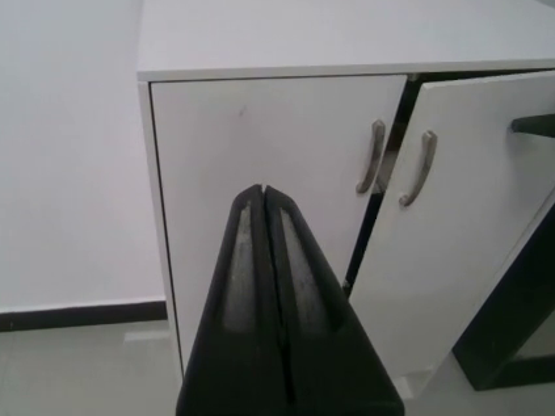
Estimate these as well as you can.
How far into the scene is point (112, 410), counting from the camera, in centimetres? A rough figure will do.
83 centimetres
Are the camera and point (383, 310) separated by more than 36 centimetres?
yes
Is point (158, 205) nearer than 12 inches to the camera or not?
no
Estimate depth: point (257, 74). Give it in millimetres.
362 millimetres
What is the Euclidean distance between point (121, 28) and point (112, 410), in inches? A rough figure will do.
28 inches
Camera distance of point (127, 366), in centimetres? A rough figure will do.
89 centimetres
